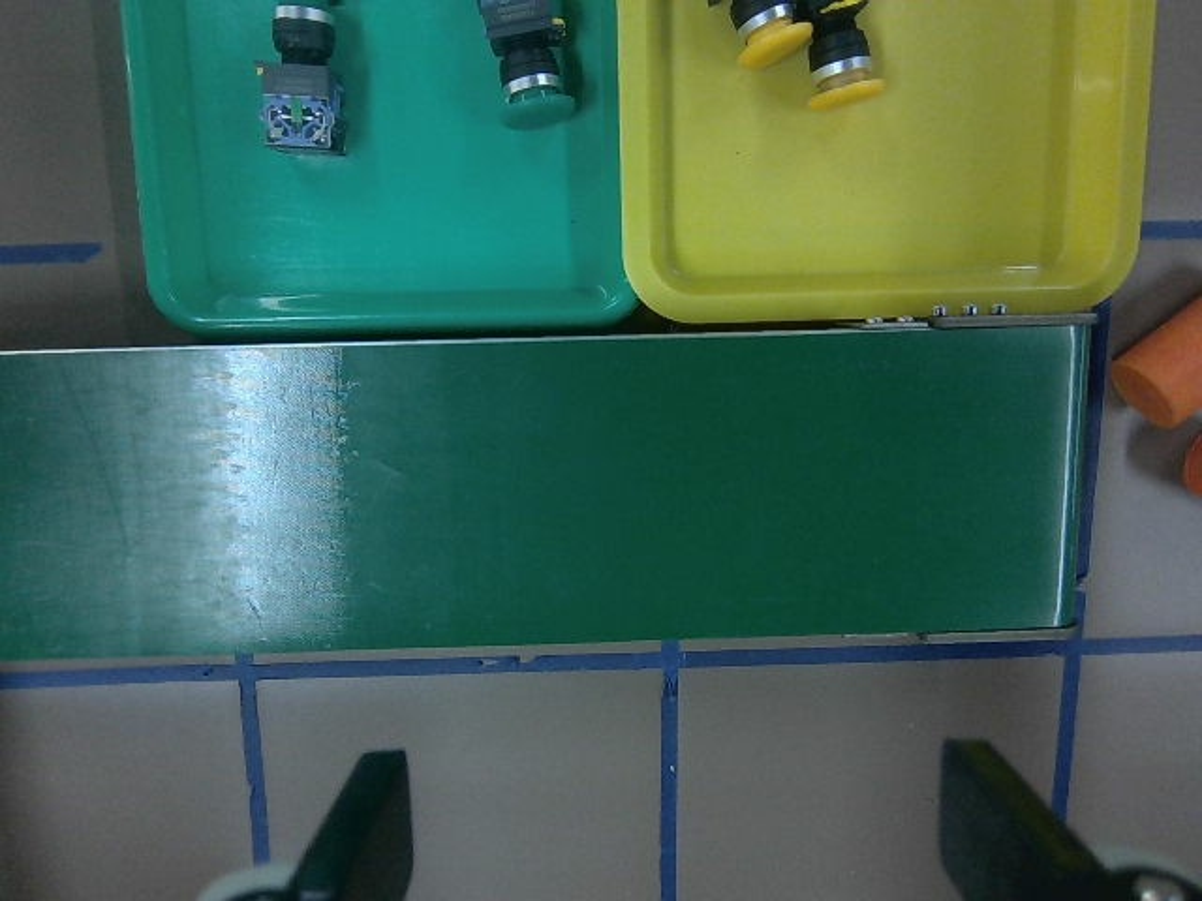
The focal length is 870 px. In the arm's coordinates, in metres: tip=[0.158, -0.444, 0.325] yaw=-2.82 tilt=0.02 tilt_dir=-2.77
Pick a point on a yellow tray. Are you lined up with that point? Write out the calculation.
Yellow tray: pixel (983, 186)
Where the gripper would land: (620, 511)
Error right in the image ≈ 0.199 m
Error up in the image ≈ 0.158 m
Image right, in the arm's axes = (cos(yaw), sin(yaw)) = (cos(-2.82), sin(-2.82)) = (-0.949, -0.316)
Image up, in the arm's axes = (-sin(yaw), cos(yaw)) = (0.316, -0.949)
Move = error right * image right + error up * image up = 0.199 * (-0.949, -0.316) + 0.158 * (0.316, -0.949) = (-0.139, -0.213) m
New position = tip + move = (0.158, -0.444) + (-0.139, -0.213) = (0.019, -0.657) m
Distance to move = sqrt((-0.139)^2 + (-0.213)^2) = 0.254 m
Lined up (within 0.02 m)? 0.254 >= 0.02, so no
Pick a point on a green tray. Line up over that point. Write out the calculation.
Green tray: pixel (457, 220)
Where the gripper would land: (620, 511)
Error right in the image ≈ -0.081 m
Error up in the image ≈ 0.147 m
Image right, in the arm's axes = (cos(yaw), sin(yaw)) = (cos(-2.82), sin(-2.82)) = (-0.949, -0.316)
Image up, in the arm's axes = (-sin(yaw), cos(yaw)) = (0.316, -0.949)
Move = error right * image right + error up * image up = -0.081 * (-0.949, -0.316) + 0.147 * (0.316, -0.949) = (0.123, -0.114) m
New position = tip + move = (0.158, -0.444) + (0.123, -0.114) = (0.281, -0.558) m
Distance to move = sqrt(0.123^2 + (-0.114)^2) = 0.168 m
Lined up to begin with (within 0.02 m)? 0.168 >= 0.02, so no
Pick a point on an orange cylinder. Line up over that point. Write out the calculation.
Orange cylinder: pixel (1157, 374)
Where the gripper would land: (620, 511)
Error right in the image ≈ 0.282 m
Error up in the image ≈ 0.057 m
Image right, in the arm's axes = (cos(yaw), sin(yaw)) = (cos(-2.82), sin(-2.82)) = (-0.949, -0.316)
Image up, in the arm's axes = (-sin(yaw), cos(yaw)) = (0.316, -0.949)
Move = error right * image right + error up * image up = 0.282 * (-0.949, -0.316) + 0.057 * (0.316, -0.949) = (-0.250, -0.143) m
New position = tip + move = (0.158, -0.444) + (-0.250, -0.143) = (-0.092, -0.587) m
Distance to move = sqrt((-0.250)^2 + (-0.143)^2) = 0.288 m
Lined up to begin with (within 0.02 m)? 0.288 >= 0.02, so no
